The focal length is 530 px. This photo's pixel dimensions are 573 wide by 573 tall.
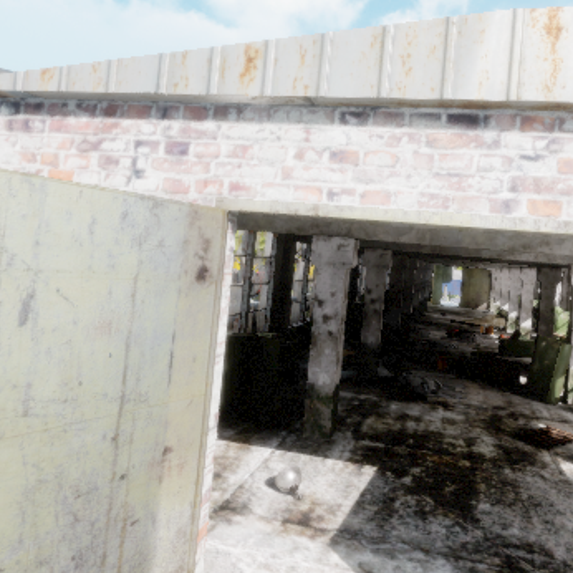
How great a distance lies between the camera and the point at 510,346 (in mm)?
22291

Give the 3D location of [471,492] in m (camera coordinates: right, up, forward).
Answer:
(2.97, -3.24, 8.48)

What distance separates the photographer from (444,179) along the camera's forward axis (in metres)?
4.46

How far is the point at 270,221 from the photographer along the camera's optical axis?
10.8m

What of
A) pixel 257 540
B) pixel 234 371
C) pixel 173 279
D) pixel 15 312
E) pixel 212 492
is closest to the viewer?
pixel 15 312

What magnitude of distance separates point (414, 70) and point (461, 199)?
3.85 feet

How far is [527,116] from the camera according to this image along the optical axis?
13.8 ft

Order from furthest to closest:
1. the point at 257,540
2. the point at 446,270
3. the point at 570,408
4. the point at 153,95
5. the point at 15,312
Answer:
the point at 446,270
the point at 570,408
the point at 257,540
the point at 153,95
the point at 15,312

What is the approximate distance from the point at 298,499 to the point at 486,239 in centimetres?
549

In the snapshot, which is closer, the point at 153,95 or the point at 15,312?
the point at 15,312

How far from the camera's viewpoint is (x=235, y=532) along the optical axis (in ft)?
23.0

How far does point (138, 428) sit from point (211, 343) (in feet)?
3.12

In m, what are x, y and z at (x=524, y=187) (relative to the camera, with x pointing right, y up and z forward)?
(2.03, 0.84, 4.25)

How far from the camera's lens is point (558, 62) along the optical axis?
3.91 meters

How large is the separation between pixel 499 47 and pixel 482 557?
5.93 m

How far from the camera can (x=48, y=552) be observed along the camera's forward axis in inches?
162

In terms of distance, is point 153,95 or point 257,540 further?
point 257,540

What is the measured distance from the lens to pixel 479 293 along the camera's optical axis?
162 ft

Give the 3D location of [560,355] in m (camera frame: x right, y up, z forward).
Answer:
(7.68, -1.88, 14.29)

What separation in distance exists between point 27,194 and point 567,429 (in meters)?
12.6

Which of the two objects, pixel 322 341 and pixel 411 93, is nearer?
pixel 411 93

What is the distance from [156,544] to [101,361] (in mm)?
1776

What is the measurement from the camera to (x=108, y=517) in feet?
14.6
